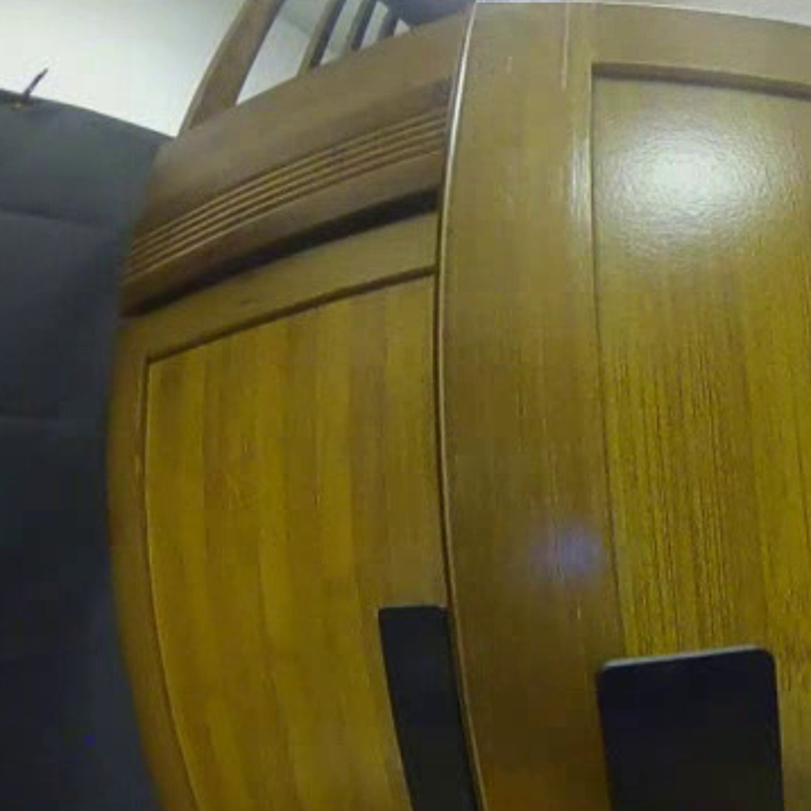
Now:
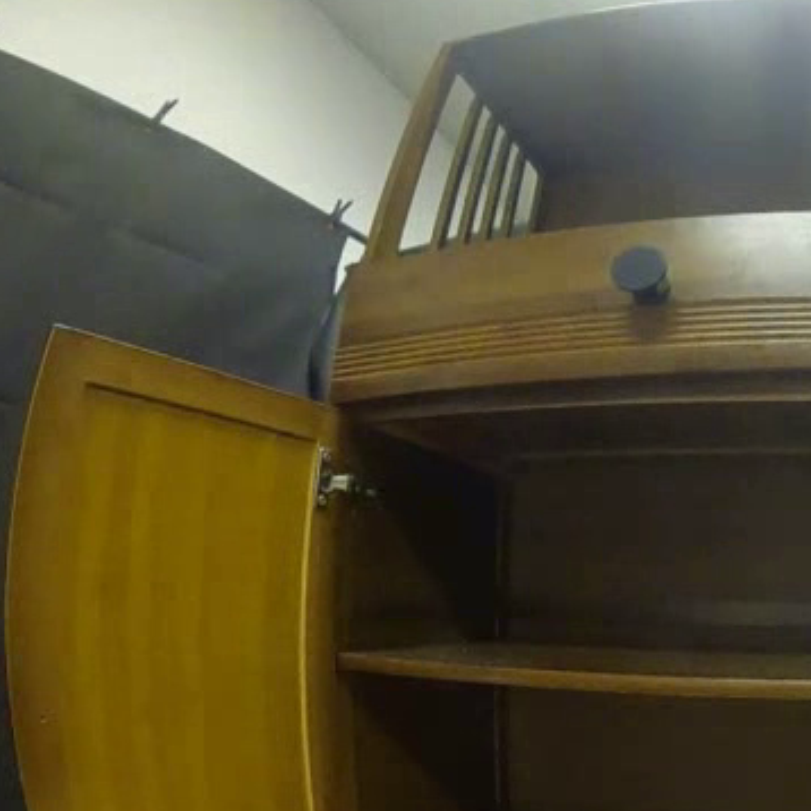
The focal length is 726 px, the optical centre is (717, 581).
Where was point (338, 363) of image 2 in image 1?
[134, 259]
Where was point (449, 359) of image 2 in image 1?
[255, 215]
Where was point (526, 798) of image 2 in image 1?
hidden
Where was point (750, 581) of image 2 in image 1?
hidden
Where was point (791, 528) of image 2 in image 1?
hidden
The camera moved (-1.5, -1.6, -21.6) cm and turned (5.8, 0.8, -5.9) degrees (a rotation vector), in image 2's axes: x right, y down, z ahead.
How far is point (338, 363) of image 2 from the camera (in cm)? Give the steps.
Match in image 1: (134, 259)
Lens distortion: too large to triangulate
Depth ≈ 52.1 cm
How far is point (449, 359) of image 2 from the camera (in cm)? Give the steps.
Match in image 1: (255, 215)
Lens distortion: too large to triangulate
Depth ≈ 50.9 cm
